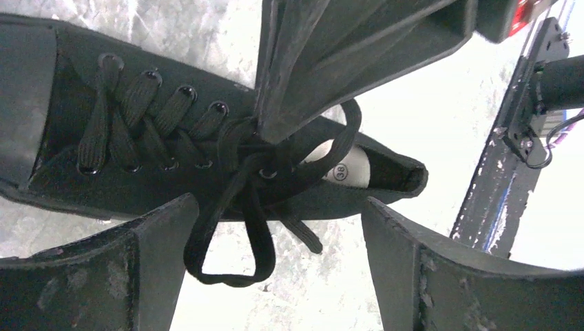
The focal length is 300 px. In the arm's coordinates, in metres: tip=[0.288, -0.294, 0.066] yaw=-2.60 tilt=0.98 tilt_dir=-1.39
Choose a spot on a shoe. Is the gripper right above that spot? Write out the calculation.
Shoe: pixel (128, 127)
Going straight down, the gripper lands at: (276, 201)
Offset right in the image ≈ -0.068 m
Offset up in the image ≈ 0.034 m
Image right, in the arm's axes = (cos(yaw), sin(yaw)) = (cos(-2.60), sin(-2.60)) = (-0.857, -0.516)
Image up, in the arm's axes = (-sin(yaw), cos(yaw)) = (0.516, -0.857)
Move = offset right × image right + offset up × image up = -0.068 × (-0.857, -0.516) + 0.034 × (0.516, -0.857) = (0.076, 0.006) m
Target = tip + move = (0.288, -0.294) + (0.076, 0.006) = (0.364, -0.288) m
Length of the move = √(0.076² + 0.006²) = 0.076 m
Lined up (within 0.02 m)? 0.076 ≥ 0.02, so no
